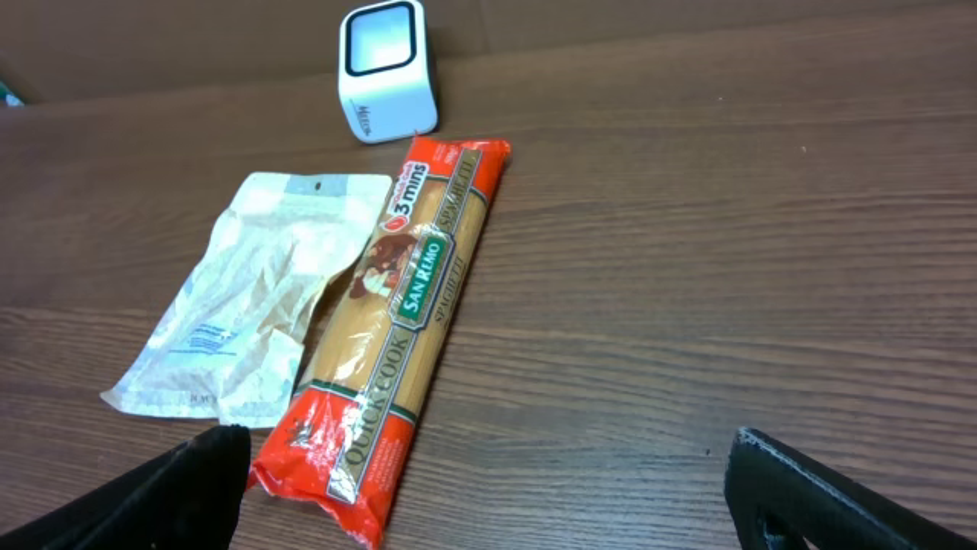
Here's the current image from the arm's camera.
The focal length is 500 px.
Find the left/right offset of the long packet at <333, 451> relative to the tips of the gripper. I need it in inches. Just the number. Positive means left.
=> 3.2
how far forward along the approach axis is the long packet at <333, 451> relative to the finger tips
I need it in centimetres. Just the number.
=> 12.8
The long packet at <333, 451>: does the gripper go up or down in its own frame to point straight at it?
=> down
